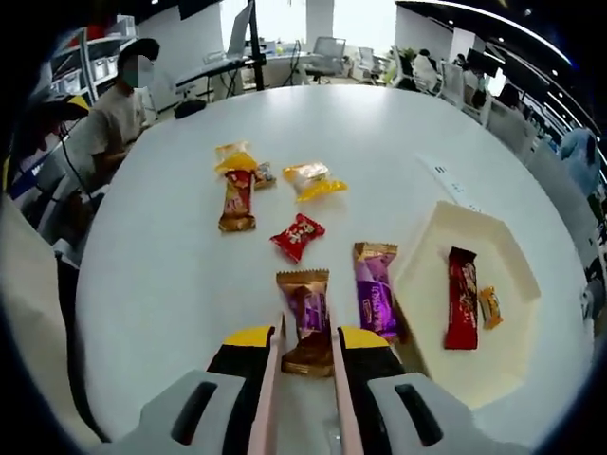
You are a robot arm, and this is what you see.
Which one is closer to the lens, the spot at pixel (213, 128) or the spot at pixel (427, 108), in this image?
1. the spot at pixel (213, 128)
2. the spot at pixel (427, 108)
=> 1
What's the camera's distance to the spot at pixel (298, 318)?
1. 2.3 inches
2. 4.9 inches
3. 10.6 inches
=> 2
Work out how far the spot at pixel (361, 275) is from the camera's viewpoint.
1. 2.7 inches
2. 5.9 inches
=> 2
